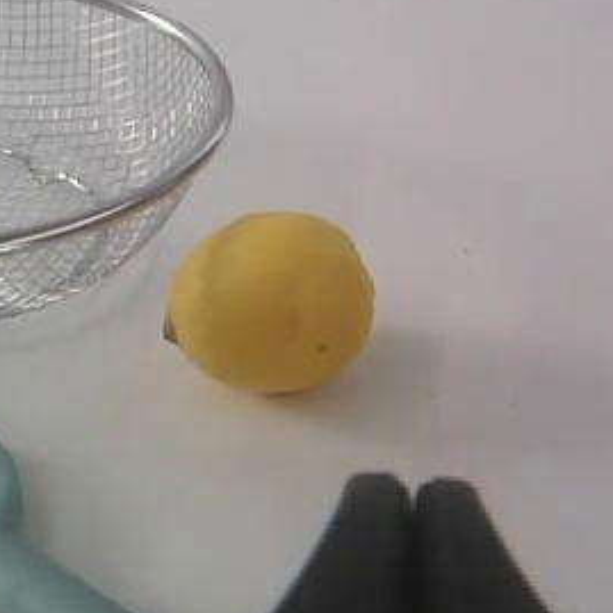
> Getting the teal-handled peeler to the yellow lemon means moving it which way on screen, right or left?
right
> Considering only the image's vertical axis, to reach the yellow lemon, which way does the teal-handled peeler need to move?
up
> Is the width of the yellow lemon under 0.1 m? True or false?
true
